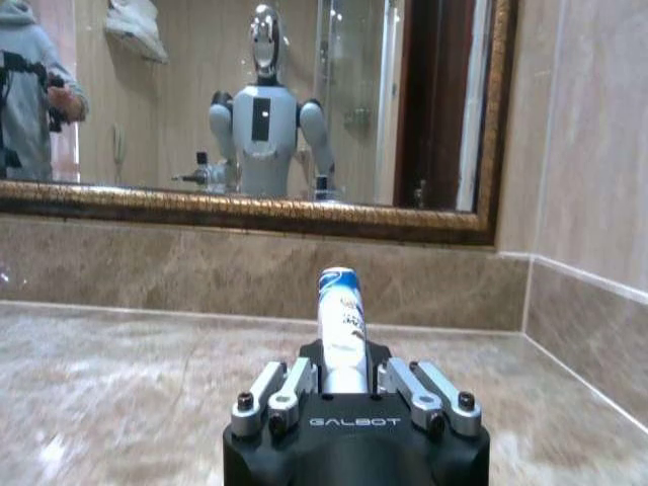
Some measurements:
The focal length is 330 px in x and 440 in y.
Question: The tube at (341, 322) is how far from the camera? Round it.
Answer: Roughly 22 cm

Question: Need to know if the spot at (59, 350) is further from the camera than the spot at (469, 240). Write 1 for yes and 0 for no.
Answer: 0

Question: Camera distance of the spot at (305, 307)? Round it.
Answer: Roughly 65 cm

Question: What's the distance to the spot at (25, 308) from the camera position? Round it.
Answer: Roughly 62 cm

Question: How far off is the tube at (341, 322) from the spot at (547, 65)? Round it.
Answer: Roughly 66 cm

Question: Depth to the spot at (547, 65), please. Round it.
Answer: Roughly 63 cm

